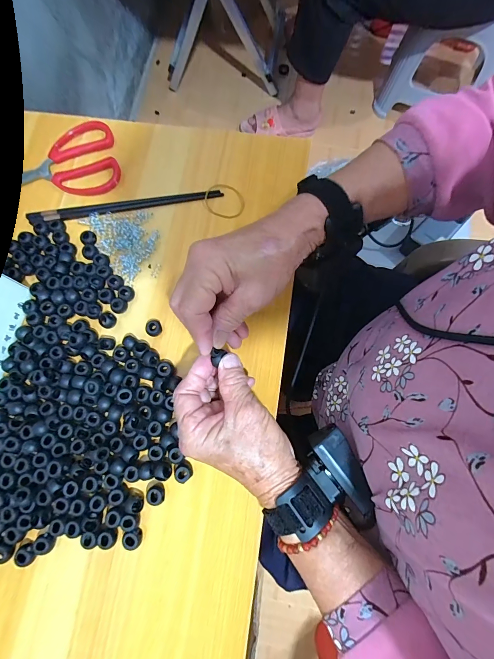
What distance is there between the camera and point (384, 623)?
206 mm

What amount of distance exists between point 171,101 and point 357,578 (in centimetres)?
137.2

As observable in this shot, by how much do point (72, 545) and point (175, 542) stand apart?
0.10m

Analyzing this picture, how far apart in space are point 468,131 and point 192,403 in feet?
1.01

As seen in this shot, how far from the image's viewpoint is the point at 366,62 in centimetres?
114.3

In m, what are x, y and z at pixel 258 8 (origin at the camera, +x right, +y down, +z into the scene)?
(0.038, -1.092, 1.058)

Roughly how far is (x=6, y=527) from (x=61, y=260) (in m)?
0.27

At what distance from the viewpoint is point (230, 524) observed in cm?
30.2

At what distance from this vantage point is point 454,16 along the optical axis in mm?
745

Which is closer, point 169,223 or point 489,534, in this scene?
point 489,534

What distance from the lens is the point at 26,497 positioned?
0.29 metres

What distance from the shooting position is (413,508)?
0.644ft

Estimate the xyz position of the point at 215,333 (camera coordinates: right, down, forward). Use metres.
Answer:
(-0.027, 0.003, 0.270)

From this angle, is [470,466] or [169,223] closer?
[470,466]

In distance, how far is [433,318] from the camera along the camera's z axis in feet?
0.81

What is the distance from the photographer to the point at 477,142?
0.24 meters

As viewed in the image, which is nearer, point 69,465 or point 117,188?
point 69,465

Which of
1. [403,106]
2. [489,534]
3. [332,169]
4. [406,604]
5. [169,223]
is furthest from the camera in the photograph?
[403,106]

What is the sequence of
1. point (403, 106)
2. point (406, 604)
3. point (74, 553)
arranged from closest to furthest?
1. point (406, 604)
2. point (74, 553)
3. point (403, 106)

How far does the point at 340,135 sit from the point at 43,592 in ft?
4.16

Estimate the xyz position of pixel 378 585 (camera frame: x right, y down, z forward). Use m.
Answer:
(0.093, 0.181, 0.220)

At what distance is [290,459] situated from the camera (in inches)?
9.96

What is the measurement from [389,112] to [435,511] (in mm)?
1236
